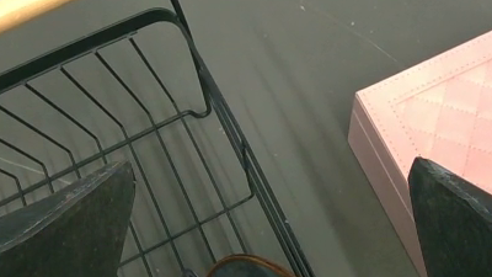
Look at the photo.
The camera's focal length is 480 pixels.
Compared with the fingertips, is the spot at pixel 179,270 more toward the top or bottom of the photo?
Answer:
bottom
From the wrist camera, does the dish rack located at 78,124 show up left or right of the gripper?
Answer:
left
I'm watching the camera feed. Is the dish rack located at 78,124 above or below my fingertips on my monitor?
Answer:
above
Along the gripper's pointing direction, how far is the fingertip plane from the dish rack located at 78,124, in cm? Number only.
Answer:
18.2
